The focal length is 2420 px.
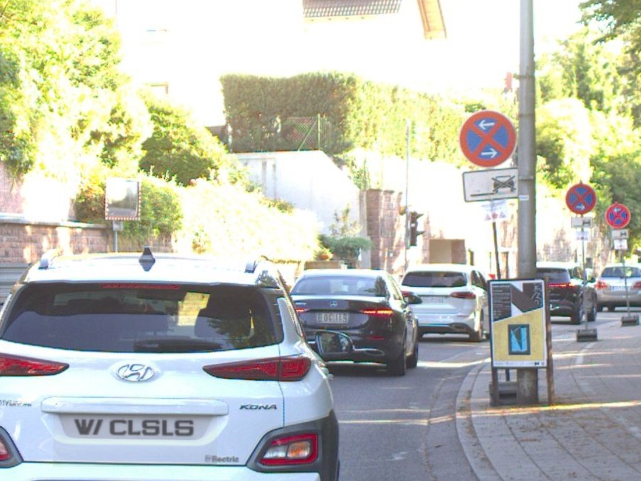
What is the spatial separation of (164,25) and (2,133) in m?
32.8

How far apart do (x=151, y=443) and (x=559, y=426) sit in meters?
12.0

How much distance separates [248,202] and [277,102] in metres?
13.5

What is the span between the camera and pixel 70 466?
1008cm

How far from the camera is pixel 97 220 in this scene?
2142 inches

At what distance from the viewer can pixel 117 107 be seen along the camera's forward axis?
66302mm

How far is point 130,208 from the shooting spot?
53.9 meters

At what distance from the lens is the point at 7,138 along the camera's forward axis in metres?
47.8

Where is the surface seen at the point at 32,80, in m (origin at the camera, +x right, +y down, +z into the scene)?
(-6.07, -3.34, 50.74)

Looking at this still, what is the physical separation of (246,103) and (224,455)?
2715 inches

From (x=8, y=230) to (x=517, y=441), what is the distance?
27100mm

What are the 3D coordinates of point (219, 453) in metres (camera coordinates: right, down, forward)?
(-0.42, 0.88, 10.11)

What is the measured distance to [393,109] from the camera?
78.8m

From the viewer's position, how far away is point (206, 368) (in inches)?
401

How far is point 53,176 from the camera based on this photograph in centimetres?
5123

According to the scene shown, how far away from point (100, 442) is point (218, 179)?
202 feet

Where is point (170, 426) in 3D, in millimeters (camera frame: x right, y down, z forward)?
(-625, 770, 10050)

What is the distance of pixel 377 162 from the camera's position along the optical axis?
77706 millimetres
